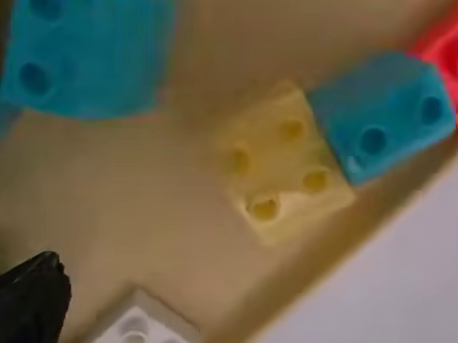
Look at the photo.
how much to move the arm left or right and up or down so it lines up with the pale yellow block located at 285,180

Right: 0.7 cm, up: 0.6 cm.

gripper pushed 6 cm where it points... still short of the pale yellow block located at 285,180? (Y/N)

N.

